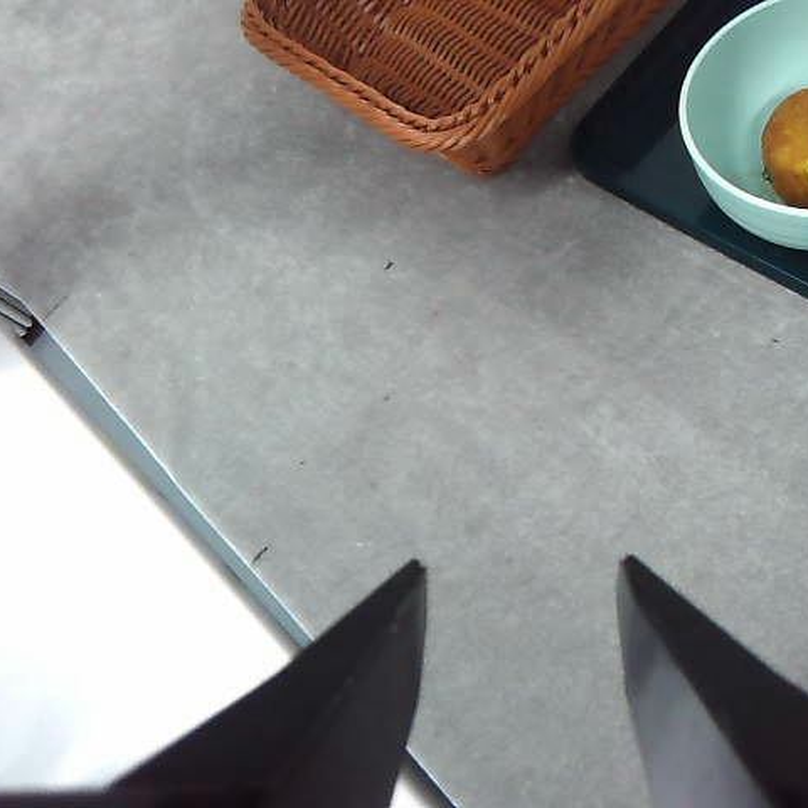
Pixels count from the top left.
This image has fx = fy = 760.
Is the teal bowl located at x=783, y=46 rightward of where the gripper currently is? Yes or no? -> yes
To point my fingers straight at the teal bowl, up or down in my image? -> up
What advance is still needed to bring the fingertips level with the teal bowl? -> 0.269 metres
